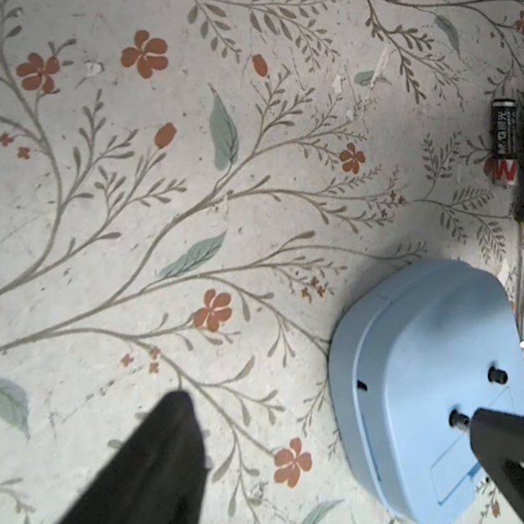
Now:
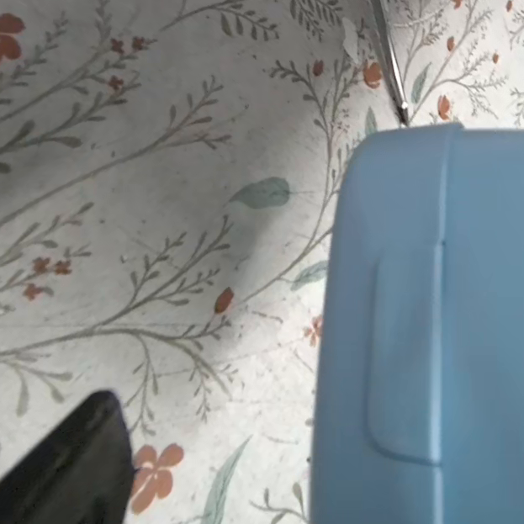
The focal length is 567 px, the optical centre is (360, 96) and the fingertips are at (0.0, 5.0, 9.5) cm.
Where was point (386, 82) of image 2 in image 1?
[516, 319]
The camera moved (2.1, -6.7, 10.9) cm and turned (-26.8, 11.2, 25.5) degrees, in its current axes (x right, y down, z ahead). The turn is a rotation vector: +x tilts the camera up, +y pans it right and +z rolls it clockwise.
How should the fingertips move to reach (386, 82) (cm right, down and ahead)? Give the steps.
Match in image 1: (516, 319)
Lens distortion: small, but non-square pixels can throw off triangulation
Depth by eye: about 24.7 cm
Right of the camera = (x - centre x) * depth / focal length = (386 - 360) * 24.7 / 567 = 1.1 cm
Down from the camera = (y - centre y) * depth / focal length = (82 - 96) * 24.7 / 567 = -0.6 cm
From the fingertips = (right, down, depth) - fingertips = (1.1, -0.6, 24.7) - (0.0, 5.0, 9.5) = (1.1, -5.6, 15.2) cm
Between the fingers? no
